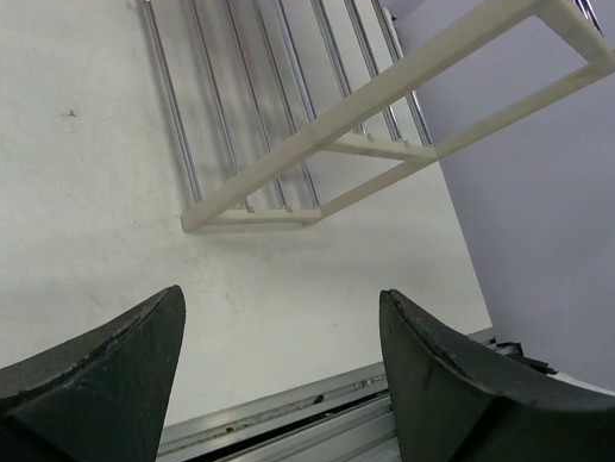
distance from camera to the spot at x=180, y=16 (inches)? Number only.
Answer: 22.2
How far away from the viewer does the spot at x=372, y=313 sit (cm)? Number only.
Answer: 62.2
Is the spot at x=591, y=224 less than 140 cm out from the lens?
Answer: Yep.
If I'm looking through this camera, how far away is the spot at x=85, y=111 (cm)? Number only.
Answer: 43.2
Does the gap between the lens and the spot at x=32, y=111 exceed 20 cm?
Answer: Yep.
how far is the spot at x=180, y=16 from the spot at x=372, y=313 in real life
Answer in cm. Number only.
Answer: 44.4
